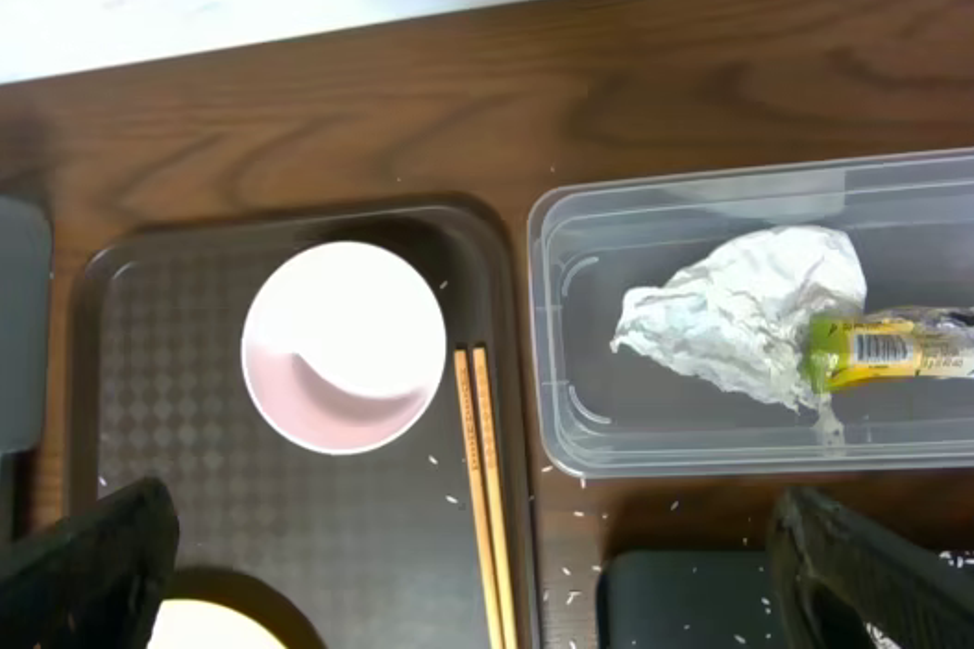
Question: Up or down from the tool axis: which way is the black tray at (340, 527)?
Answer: down

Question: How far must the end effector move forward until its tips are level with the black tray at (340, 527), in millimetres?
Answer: 212 mm

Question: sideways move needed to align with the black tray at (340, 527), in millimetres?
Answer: 78 mm to the left

